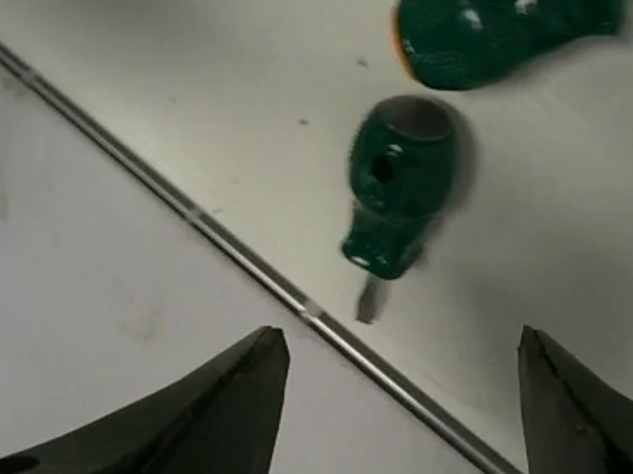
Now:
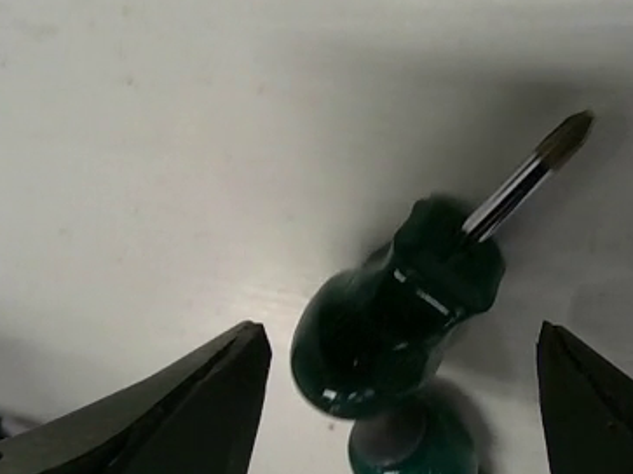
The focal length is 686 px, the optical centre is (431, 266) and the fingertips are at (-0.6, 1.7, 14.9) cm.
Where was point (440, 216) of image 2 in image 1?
out of view
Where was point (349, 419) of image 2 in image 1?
[412, 78]
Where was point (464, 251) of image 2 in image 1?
out of view
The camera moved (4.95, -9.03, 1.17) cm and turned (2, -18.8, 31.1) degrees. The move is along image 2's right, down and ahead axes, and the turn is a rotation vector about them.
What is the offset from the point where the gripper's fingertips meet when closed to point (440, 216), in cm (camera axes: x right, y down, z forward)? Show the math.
Same point in image 1: out of view, so can't triangulate
Depth by eye ≈ 14.7 cm
Right of the camera = (x - centre x) * depth / focal length = (440 - 431) * 14.7 / 686 = 0.2 cm
Down from the camera = (y - centre y) * depth / focal length = (216 - 266) * 14.7 / 686 = -1.1 cm
From the fingertips = (right, down, depth) - fingertips = (0.2, -1.1, 14.7) - (-0.6, 1.7, 14.9) = (0.8, -2.8, -0.2) cm
If I closed now, would that point be between the fingertips? no
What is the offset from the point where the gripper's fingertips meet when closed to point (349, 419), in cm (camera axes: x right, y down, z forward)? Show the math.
Same point in image 1: (412, 78)
Lens distortion: small
Corrected for the turn = (412, 78) rotated by (-2, 18.8, -31.1) degrees = (539, 76)
Shift in y = 76 - 419 = -343 px
Pixels from centre = 76 - 266 = -190 px
Depth = (focal length * move down - pixels from centre * move ahead) / shift = (686 * (-9.03) - (-190) * 1.17) / (-343) = (-6194.58 - (-222.3)) / (-343) = -5972.28 / (-343) = 17.4 cm
Right of the camera = (x - centre x) * depth / focal length = (349 - 431) * 17.4 / 686 = -2.1 cm
Down from the camera = (y - centre y) * depth / focal length = (419 - 266) * 17.4 / 686 = 3.9 cm
From the fingertips = (right, down, depth) - fingertips = (-2.1, 3.9, 17.4) - (-0.6, 1.7, 14.9) = (-1.5, 2.2, 2.5) cm
If I closed now, would that point be between the fingertips? no
